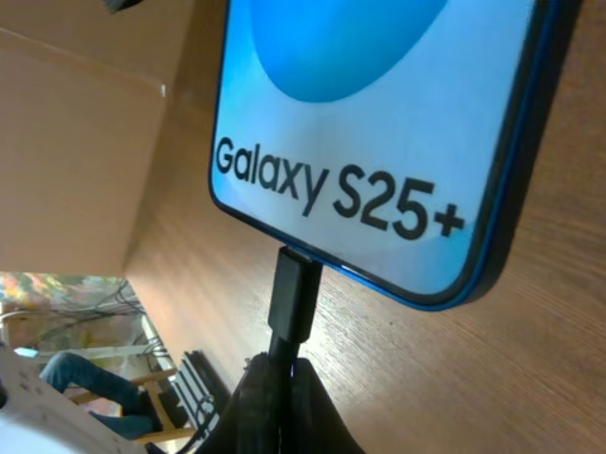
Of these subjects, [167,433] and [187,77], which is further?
[167,433]

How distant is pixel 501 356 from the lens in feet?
0.947

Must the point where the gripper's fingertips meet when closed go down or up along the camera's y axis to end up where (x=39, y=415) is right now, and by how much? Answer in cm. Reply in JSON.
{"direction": "down", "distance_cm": 8.3}

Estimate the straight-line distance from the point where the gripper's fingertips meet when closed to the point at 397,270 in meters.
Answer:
0.046

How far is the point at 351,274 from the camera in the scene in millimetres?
71

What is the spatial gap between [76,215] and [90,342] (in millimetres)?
1814

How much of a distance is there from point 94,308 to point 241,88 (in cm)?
242.1

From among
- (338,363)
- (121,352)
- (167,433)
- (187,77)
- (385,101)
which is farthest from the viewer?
(121,352)

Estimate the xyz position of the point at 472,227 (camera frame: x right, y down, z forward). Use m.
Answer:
(0.023, 0.000, 0.056)

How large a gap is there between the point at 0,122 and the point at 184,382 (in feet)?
1.630

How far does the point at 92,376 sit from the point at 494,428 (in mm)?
1720

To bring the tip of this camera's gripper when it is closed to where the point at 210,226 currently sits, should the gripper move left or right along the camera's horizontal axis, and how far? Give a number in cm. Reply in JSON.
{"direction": "left", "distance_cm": 13.2}

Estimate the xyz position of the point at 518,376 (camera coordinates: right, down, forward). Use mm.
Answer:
(145, 101, 279)

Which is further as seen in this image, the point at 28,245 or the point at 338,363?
the point at 28,245

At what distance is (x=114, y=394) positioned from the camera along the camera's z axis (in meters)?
1.691

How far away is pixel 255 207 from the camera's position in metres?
0.091

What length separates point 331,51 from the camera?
0.073 m

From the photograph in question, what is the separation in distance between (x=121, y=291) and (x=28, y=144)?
1705mm

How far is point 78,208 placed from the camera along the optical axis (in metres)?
0.744

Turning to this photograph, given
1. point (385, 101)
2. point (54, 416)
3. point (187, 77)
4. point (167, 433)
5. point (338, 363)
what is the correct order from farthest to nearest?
point (167, 433)
point (187, 77)
point (338, 363)
point (54, 416)
point (385, 101)

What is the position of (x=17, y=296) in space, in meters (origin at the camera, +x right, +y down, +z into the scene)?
(-1.482, 0.363, 2.055)

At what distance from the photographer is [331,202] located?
7.4cm

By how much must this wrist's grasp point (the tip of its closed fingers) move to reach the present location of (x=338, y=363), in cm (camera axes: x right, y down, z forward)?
(3.8, 9.7, 29.9)

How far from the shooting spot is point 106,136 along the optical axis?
0.714 metres

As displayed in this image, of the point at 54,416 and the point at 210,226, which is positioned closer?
the point at 54,416

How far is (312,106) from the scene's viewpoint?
7.7 centimetres
